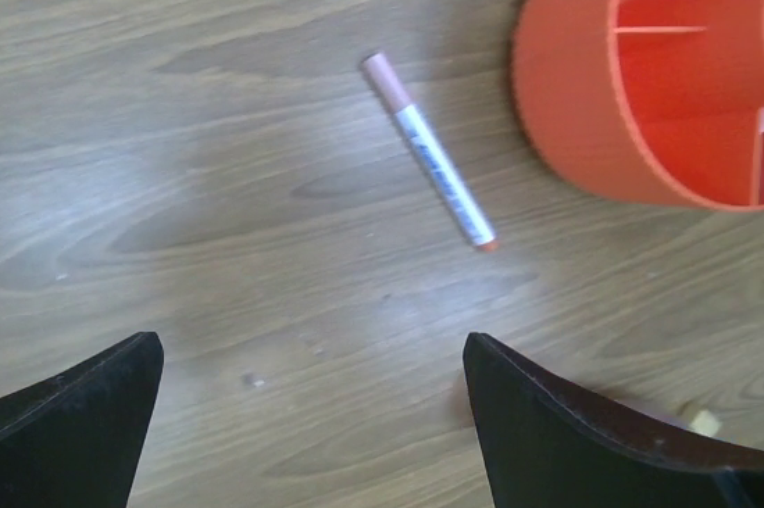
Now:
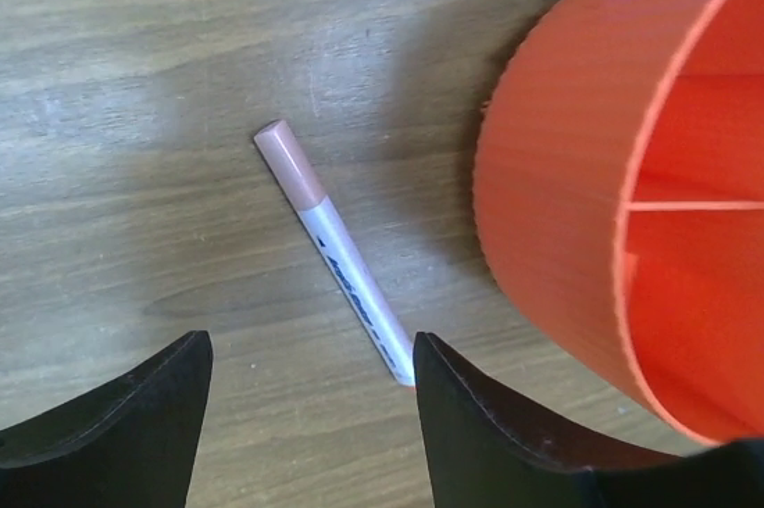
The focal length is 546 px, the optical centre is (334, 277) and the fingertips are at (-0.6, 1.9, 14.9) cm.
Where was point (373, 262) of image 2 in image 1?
[448, 153]
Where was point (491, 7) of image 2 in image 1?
out of view
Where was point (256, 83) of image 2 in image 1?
[361, 30]
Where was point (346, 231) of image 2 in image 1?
[428, 126]
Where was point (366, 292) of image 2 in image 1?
[447, 170]
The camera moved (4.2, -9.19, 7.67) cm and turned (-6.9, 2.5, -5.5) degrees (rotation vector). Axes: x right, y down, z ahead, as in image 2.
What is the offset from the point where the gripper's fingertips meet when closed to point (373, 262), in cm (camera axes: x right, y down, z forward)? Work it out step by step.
In image 1: (448, 153)
Lens distortion: small
Without the rotation = (448, 153) rotated by (6.9, -2.5, 5.5) degrees = (442, 94)
Disparity in y = 94 - 262 = -168 px
Pixels from centre = 94 - 277 = -183 px
Depth = (focal length * move down - pixels from centre * move ahead) / disparity = (546 * (-9.19) - (-183) * 7.67) / (-168) = (-5017.74 - (-1403.61)) / (-168) = -3614.13 / (-168) = 21.5 cm
Right of the camera = (x - centre x) * depth / focal length = (373 - 334) * 21.5 / 546 = 1.5 cm
Down from the camera = (y - centre y) * depth / focal length = (262 - 277) * 21.5 / 546 = -0.6 cm
From the fingertips = (right, down, depth) - fingertips = (1.5, -0.6, 21.5) - (-0.6, 1.9, 14.9) = (2.1, -2.5, 6.6) cm
Would closing now pinch that exact spot? no
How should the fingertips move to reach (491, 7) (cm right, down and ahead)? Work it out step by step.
In image 1: out of view, so can't triangulate
Depth by eye: about 19.3 cm
Right of the camera: about 5.6 cm
Down from the camera: about -9.7 cm
From the fingertips = (right, down, depth) - fingertips = (5.6, -9.7, 19.3) - (-0.6, 1.9, 14.9) = (6.2, -11.6, 4.4) cm
Would closing now pinch that exact spot? no
